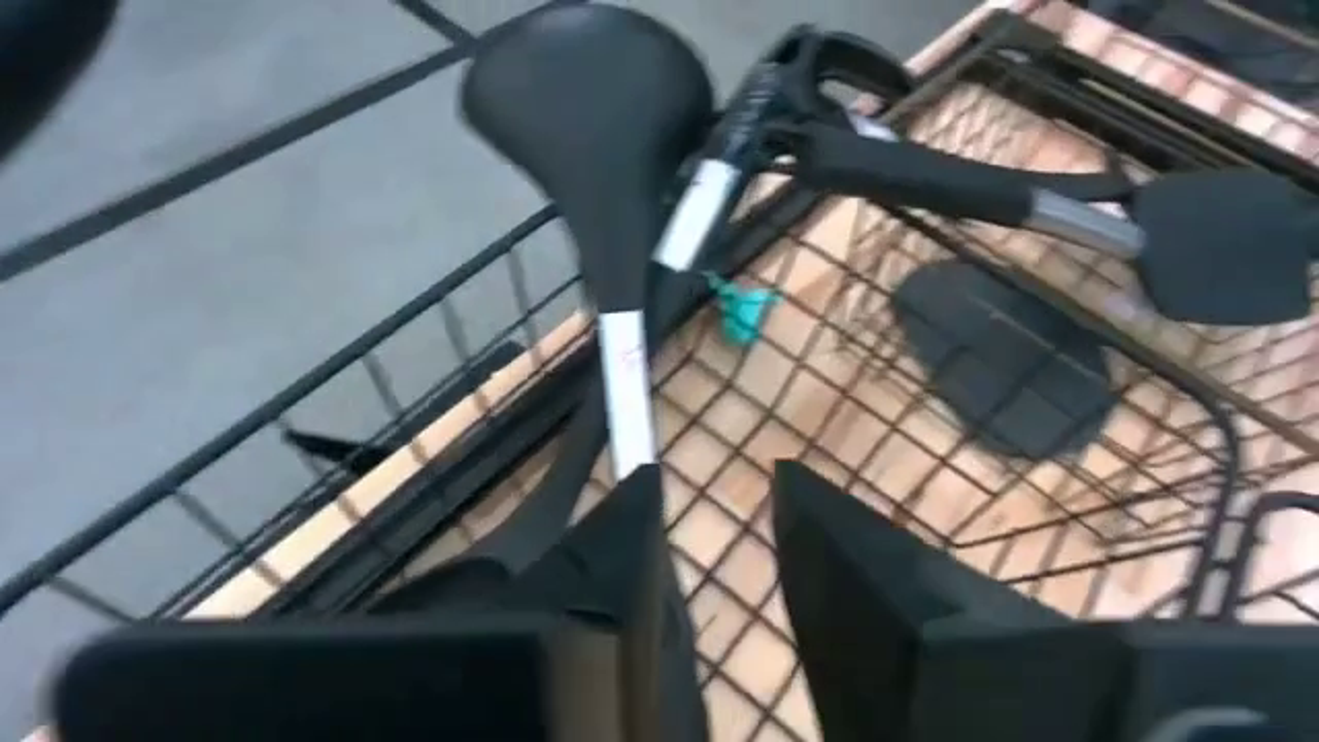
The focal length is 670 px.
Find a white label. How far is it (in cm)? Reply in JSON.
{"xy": [707, 194], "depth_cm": 22.2}
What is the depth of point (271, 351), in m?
1.320
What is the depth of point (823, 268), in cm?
39.2
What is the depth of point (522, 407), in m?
0.304
